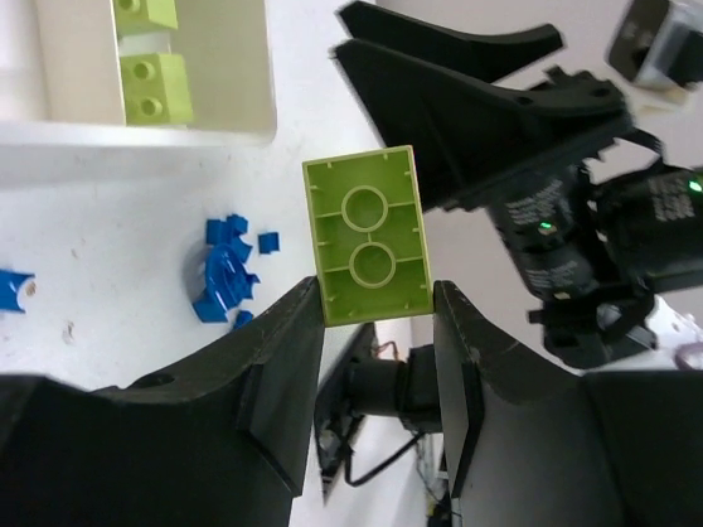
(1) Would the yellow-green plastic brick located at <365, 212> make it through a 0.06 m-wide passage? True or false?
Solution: true
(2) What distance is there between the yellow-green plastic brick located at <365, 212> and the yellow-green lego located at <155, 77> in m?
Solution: 0.141 m
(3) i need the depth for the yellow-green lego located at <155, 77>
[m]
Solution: 0.218 m
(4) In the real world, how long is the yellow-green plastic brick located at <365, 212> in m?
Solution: 0.048 m
